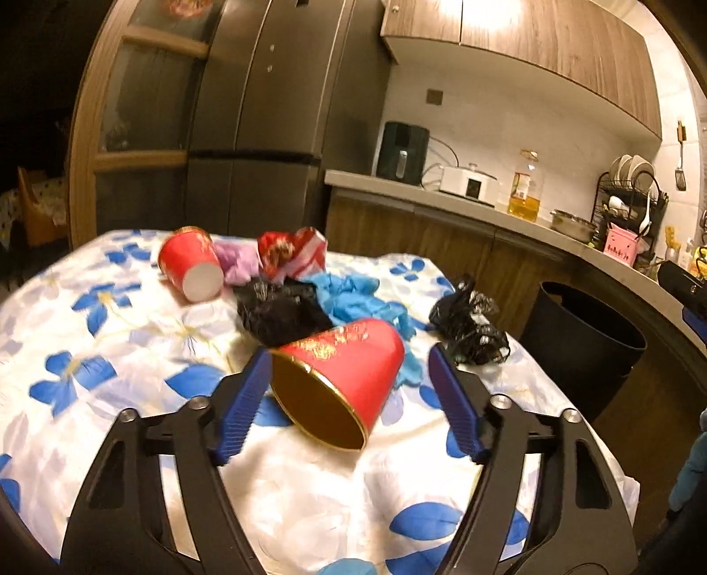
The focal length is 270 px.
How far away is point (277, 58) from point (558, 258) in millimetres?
1255

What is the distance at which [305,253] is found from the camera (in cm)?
32.6

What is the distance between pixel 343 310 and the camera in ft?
0.79

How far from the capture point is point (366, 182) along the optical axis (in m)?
0.90

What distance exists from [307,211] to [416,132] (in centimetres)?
65.8

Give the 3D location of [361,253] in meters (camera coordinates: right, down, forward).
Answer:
(0.040, -0.106, 1.002)

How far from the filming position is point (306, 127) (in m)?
0.79

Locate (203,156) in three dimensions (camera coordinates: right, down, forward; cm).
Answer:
(-65.8, -55.9, 98.4)

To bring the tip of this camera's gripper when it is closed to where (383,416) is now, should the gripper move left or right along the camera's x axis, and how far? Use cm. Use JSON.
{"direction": "right", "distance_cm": 2.5}

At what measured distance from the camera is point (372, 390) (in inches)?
5.84

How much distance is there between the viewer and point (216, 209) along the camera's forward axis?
102.4 cm

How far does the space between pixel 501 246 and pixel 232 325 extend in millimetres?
865

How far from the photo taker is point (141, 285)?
0.839ft

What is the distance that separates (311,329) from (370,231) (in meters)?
0.80

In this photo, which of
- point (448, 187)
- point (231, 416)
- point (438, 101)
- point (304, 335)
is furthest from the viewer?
point (438, 101)

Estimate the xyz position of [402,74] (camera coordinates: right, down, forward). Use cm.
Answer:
(29.5, -116.6, 117.1)

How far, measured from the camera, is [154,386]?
0.476 feet

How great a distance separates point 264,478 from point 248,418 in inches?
3.05

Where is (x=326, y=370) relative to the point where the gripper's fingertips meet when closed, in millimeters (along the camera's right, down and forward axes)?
(-13, 13, 8)

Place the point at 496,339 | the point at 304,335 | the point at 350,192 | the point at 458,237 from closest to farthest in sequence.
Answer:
the point at 304,335 < the point at 496,339 < the point at 458,237 < the point at 350,192

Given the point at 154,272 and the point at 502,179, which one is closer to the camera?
the point at 154,272

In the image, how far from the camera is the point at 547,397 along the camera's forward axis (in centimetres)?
21.3

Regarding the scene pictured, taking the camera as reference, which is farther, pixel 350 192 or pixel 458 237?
pixel 350 192

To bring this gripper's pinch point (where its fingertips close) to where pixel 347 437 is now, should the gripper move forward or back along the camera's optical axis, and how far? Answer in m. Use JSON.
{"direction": "forward", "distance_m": 0.019}

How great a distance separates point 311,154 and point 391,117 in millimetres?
757

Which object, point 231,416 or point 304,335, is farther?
point 304,335

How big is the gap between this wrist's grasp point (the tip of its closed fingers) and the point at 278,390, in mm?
71
